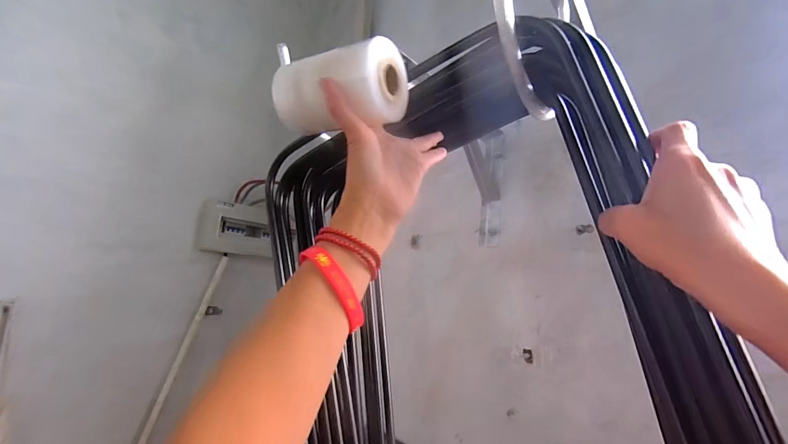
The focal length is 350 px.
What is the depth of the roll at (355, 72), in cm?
29.7
